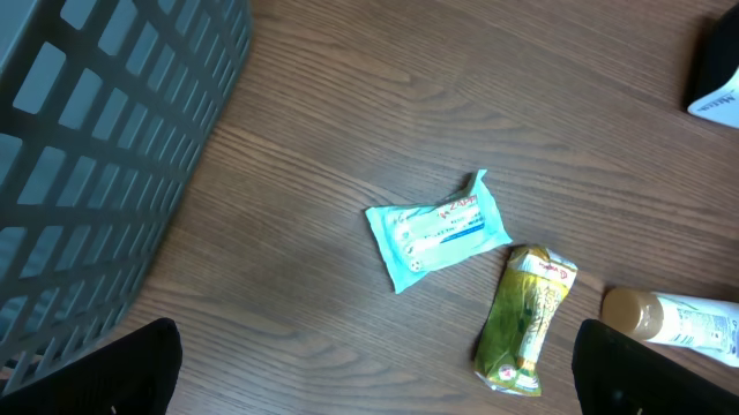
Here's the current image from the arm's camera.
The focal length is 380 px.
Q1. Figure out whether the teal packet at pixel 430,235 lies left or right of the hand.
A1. From what I can see, right.

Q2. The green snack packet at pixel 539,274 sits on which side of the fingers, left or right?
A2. Right, judging by the image.

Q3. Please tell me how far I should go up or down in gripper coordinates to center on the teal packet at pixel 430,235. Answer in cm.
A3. The gripper should go 10.5 centimeters down.

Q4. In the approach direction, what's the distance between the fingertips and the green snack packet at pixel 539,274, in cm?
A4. Close to 20.9 centimeters.

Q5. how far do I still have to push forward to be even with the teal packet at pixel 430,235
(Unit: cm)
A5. The teal packet at pixel 430,235: 23.3 centimeters.

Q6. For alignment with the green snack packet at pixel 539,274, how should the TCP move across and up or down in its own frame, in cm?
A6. It's 15.4 centimeters right and 13.3 centimeters down.

